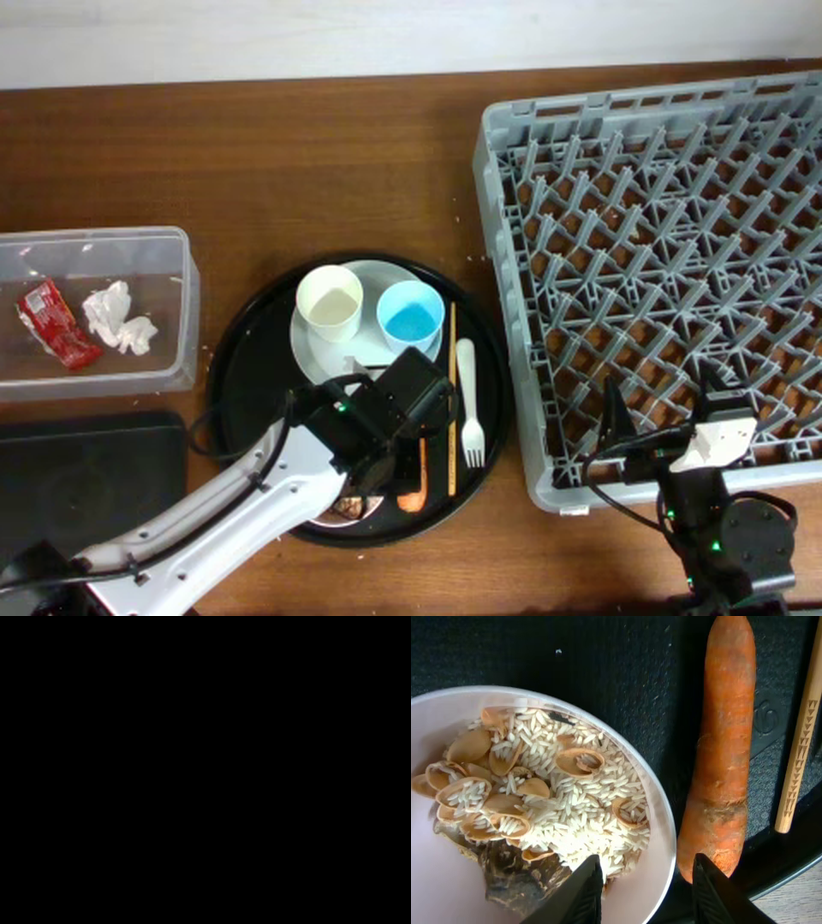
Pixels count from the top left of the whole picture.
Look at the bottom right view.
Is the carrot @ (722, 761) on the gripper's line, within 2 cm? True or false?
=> false
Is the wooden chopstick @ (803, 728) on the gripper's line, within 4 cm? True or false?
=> false
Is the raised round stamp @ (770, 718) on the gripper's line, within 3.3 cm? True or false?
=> false
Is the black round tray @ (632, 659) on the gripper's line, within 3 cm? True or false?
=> false
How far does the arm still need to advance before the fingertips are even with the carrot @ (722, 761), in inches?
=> 1.5 in
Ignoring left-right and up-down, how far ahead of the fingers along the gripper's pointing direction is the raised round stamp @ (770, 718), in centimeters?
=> 6.4 cm
